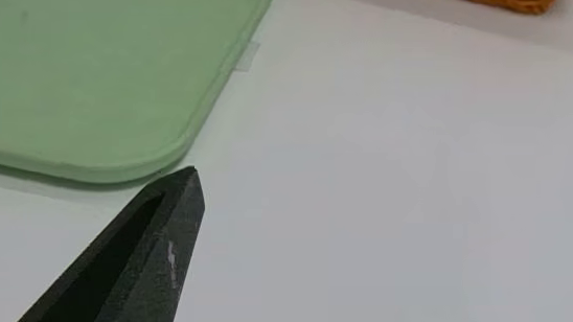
Prompt: How far off is the spot at 70,303 from whoever took this picture? Use m.
Response: 0.090

Prompt: If I'm looking through this camera, how far away is the spot at 457,119? Use m.
Response: 0.330

Prompt: I'd like to know which is nearer the camera: the spot at 489,63 or the spot at 572,166.
Response: spot at 572,166

Prompt: What's the camera's distance to the spot at 131,72? Use m.
Response: 0.325

Prompt: Calculate the distance from the spot at 70,303 to the spot at 572,166. Use m.
Response: 0.275

Prompt: Are the camera and the spot at 314,152 separated by more than 0.1 metres?
Response: Yes

Prompt: Estimate how far from the lens the spot at 125,107 is. Use m.
Response: 0.305

